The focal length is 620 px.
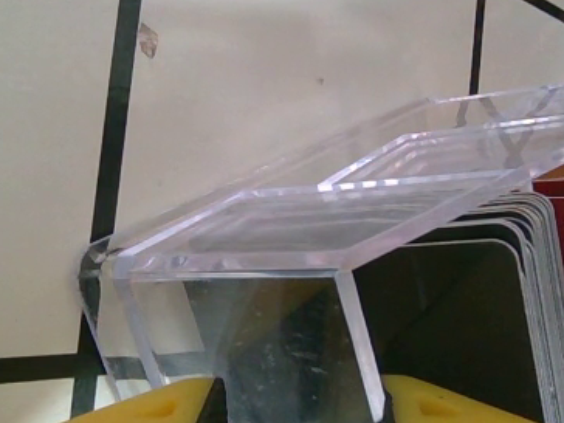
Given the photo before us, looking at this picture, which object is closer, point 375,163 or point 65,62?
point 65,62

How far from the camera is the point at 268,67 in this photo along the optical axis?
122mm

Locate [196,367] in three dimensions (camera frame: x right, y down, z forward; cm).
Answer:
(-1.4, 2.5, 9.9)

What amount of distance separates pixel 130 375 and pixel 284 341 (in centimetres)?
3.5

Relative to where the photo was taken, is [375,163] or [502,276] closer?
[502,276]

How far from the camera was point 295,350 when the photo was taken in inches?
3.31

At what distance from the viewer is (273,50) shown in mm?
123

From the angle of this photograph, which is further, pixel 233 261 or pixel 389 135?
pixel 389 135

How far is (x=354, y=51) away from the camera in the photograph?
13.7 cm

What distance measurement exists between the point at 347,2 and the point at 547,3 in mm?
87

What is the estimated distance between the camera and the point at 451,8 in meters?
0.157

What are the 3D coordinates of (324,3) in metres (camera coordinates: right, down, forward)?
(0.009, -0.045, 0.130)

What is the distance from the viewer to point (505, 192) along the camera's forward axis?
0.085m

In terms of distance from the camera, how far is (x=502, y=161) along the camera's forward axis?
3.76 inches

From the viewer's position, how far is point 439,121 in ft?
0.510

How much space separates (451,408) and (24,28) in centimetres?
8.3

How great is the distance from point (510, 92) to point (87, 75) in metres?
0.115
